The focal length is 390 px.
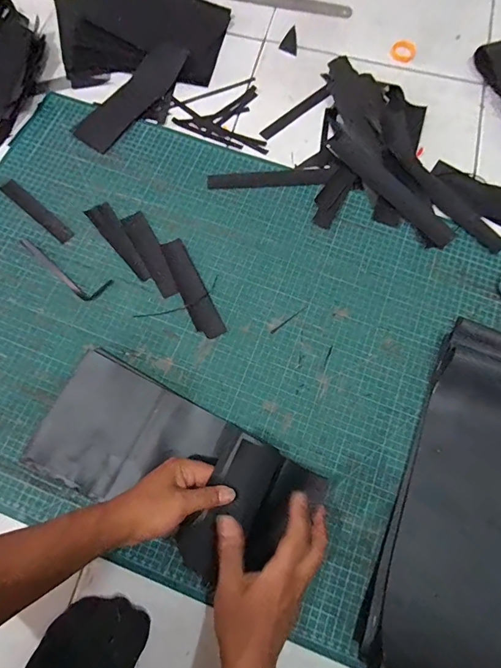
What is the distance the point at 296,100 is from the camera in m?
0.67

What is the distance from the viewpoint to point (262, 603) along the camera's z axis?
1.183ft

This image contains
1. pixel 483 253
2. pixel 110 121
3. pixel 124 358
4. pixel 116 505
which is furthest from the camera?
pixel 110 121

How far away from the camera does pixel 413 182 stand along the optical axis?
2.053 feet

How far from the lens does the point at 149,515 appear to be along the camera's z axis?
39.3cm

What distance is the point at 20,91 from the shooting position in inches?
26.21

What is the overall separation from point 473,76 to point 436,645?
2.838 ft

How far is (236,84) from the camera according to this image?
2.249ft

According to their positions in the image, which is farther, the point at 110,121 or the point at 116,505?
the point at 110,121

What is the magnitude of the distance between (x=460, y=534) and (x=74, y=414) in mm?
497

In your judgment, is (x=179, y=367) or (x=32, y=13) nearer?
(x=179, y=367)

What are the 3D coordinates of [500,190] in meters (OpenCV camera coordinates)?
(0.396, -0.226, 0.618)

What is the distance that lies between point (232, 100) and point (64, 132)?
11.29 inches

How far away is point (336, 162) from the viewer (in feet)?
2.08

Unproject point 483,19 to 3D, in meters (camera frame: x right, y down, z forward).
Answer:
(0.437, -0.588, 0.732)

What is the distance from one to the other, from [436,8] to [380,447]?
0.82 meters

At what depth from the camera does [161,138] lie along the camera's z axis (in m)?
0.65

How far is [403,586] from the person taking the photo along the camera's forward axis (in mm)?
439

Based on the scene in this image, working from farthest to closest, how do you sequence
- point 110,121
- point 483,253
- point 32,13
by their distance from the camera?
point 32,13, point 110,121, point 483,253

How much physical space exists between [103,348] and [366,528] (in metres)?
0.41

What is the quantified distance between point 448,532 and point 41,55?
0.97m

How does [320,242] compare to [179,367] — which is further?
[320,242]

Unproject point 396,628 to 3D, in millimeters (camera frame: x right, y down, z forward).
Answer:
(157, 316, 420)
